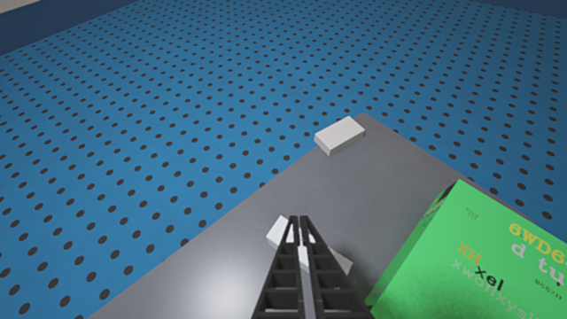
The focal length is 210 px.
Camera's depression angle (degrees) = 56
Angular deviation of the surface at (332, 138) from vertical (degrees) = 90
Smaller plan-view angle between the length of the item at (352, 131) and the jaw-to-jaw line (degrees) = 33
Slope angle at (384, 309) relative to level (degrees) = 0
